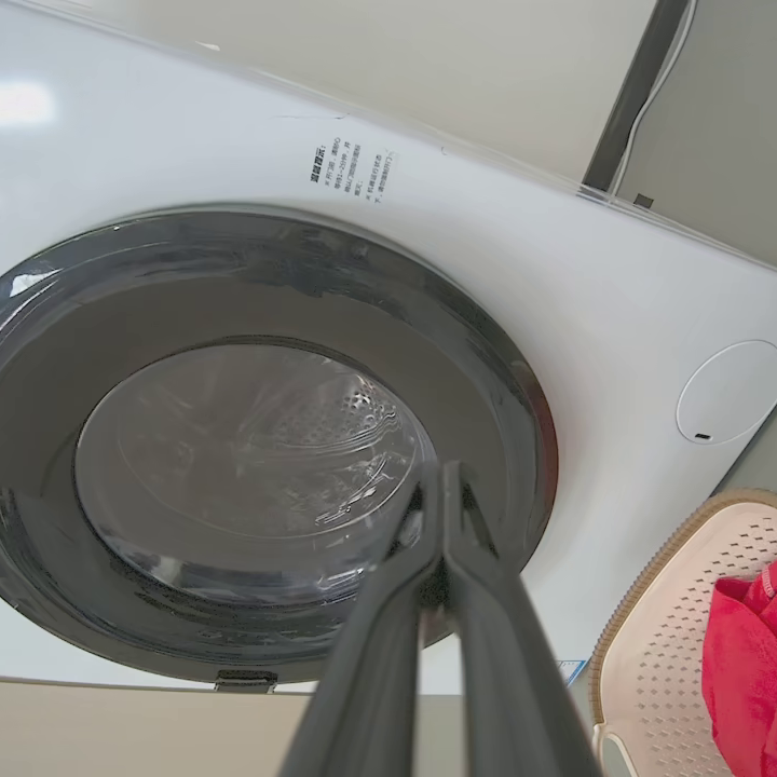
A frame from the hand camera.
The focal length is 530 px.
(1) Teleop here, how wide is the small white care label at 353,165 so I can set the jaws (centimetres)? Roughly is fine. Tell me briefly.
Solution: Something like 3 centimetres.
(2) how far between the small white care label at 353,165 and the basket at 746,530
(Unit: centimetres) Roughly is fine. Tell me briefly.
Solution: Straight line: 39 centimetres.
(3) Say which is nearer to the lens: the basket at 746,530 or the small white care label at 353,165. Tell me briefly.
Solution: The small white care label, I think.
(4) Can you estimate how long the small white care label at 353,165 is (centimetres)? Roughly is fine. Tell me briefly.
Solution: Looks like 5 centimetres.
